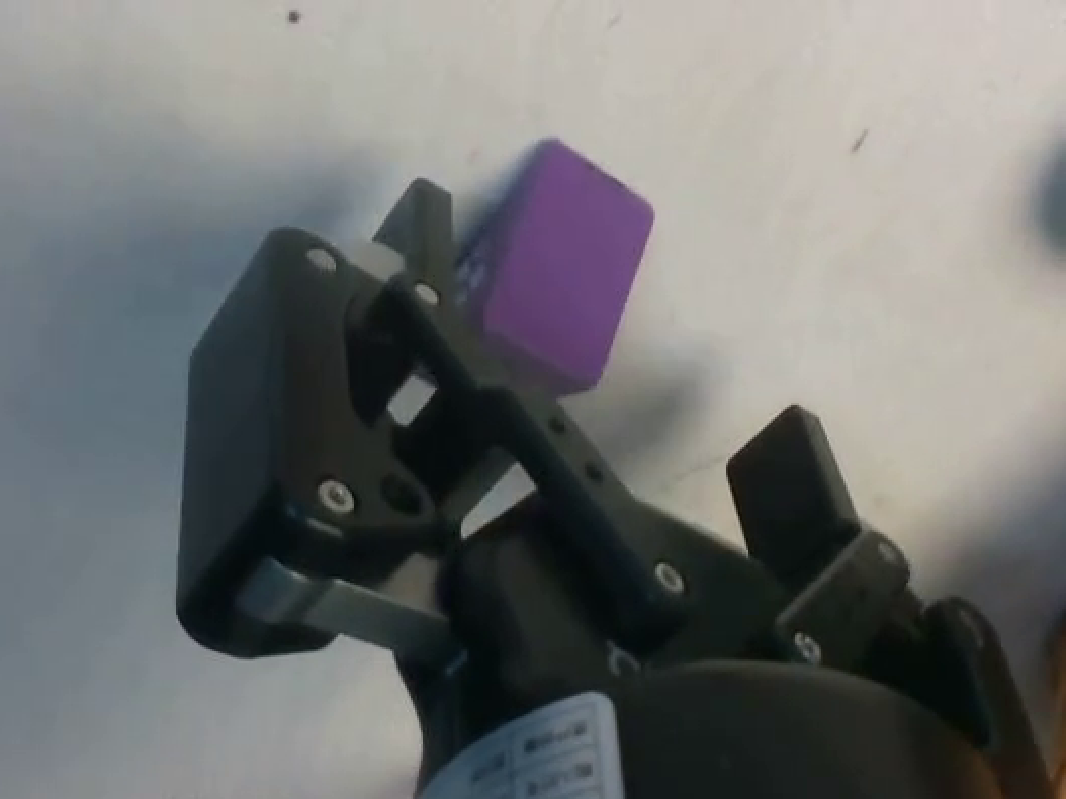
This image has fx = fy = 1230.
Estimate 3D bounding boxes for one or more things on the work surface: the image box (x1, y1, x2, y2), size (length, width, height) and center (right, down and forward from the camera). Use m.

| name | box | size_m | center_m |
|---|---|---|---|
| purple block | [457, 140, 655, 394] | [0.034, 0.029, 0.034] | [0.005, -0.027, 0.246] |

